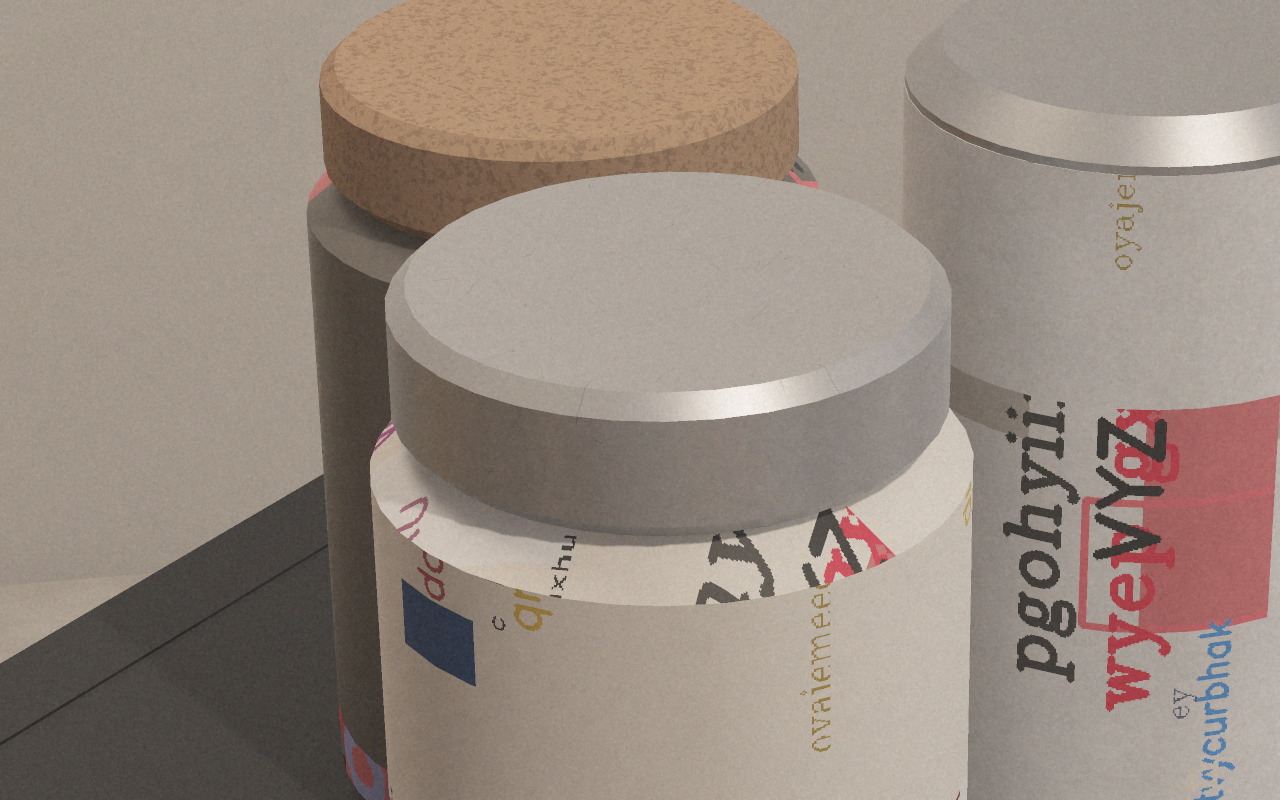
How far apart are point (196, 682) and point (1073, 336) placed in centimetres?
19.7

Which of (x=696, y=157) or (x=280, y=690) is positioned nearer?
(x=696, y=157)

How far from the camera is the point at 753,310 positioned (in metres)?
0.371

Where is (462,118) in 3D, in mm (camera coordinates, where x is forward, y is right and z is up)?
(477, -22, 35)

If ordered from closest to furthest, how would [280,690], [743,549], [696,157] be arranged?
[743,549] < [696,157] < [280,690]

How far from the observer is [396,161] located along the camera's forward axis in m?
0.477

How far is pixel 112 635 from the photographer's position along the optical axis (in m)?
0.580

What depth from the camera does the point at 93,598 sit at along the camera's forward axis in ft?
9.575

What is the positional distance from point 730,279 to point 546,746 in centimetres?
4.9

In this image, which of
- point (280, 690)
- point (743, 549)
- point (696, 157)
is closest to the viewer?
point (743, 549)

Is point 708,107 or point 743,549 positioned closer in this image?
point 743,549

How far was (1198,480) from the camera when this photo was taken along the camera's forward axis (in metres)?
0.418

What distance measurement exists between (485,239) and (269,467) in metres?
2.553

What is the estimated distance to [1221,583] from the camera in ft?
1.393

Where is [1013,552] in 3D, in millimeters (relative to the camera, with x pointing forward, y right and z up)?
(428, 41, -17)

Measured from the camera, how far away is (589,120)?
476mm

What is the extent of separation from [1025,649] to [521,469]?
0.091m

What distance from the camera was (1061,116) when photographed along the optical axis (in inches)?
15.98

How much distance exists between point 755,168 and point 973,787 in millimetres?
86

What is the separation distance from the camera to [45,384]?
2.871 metres

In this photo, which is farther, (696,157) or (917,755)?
(696,157)

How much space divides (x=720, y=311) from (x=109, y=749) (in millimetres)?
207

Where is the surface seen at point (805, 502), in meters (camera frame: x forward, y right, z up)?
(0.362, 0.015, -0.010)
